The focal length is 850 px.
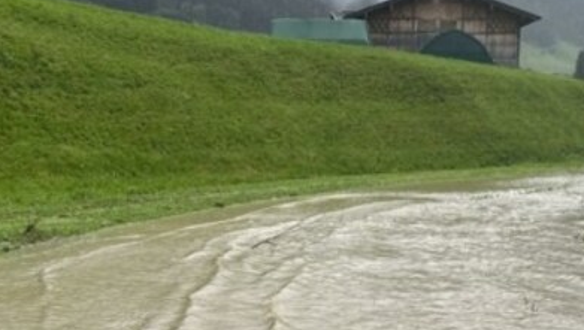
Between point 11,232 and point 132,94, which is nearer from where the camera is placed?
point 11,232

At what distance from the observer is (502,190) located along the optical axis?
25307mm

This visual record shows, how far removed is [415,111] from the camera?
124 ft

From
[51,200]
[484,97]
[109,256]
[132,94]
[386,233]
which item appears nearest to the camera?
[109,256]

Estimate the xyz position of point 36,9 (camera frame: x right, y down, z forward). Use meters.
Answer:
(-9.86, -5.99, 33.51)

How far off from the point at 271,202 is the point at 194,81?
1295 cm

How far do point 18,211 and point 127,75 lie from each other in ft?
44.7

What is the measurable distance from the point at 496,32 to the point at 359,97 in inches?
1058

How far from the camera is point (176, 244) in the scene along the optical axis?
14.1m

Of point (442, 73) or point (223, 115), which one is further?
point (442, 73)

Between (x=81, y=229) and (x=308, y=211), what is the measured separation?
18.0 ft

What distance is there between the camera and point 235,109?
3153 cm

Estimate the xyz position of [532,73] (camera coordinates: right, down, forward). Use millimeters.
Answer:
(14401, -5453, 50461)

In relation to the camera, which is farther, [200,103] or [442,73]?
[442,73]

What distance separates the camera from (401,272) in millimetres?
11522

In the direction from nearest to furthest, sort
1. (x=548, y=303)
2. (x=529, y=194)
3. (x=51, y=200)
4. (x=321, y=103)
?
(x=548, y=303) < (x=51, y=200) < (x=529, y=194) < (x=321, y=103)

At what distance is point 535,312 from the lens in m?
9.04

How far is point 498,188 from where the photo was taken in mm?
25826

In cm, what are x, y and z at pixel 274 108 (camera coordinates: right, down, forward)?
(-68, -219, 3292)

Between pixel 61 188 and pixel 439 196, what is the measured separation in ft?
32.6

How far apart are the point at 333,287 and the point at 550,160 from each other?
30.1m

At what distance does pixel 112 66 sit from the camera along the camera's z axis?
3095cm

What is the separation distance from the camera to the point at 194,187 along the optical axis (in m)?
24.1
